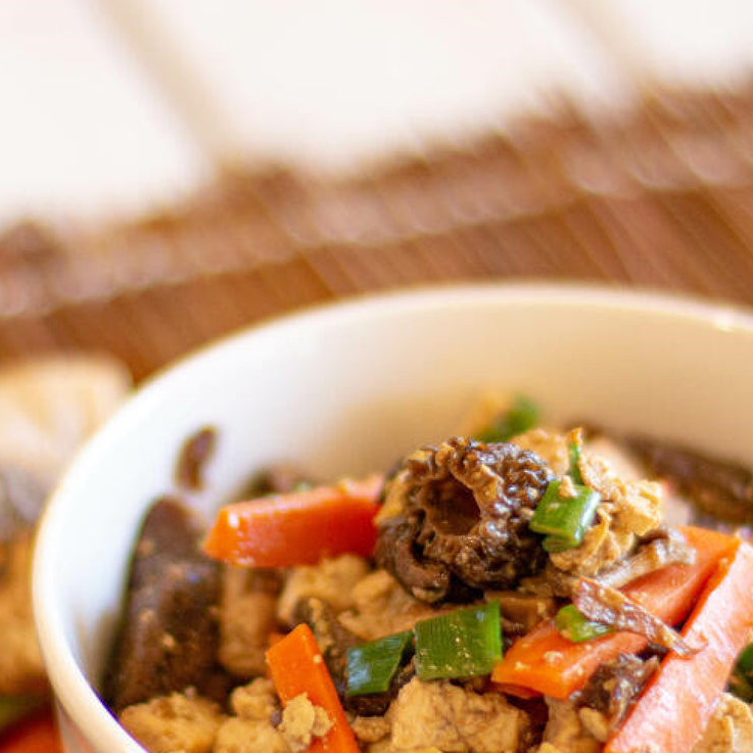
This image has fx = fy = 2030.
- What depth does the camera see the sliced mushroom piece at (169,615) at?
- Around 11 inches
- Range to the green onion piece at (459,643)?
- Around 10 inches
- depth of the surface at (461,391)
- Around 13 inches
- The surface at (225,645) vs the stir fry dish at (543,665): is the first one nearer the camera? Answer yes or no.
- No
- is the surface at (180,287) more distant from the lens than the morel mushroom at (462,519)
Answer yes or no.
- Yes
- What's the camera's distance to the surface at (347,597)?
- Around 11 inches
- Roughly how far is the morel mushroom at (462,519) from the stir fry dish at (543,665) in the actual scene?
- Around 1 inch
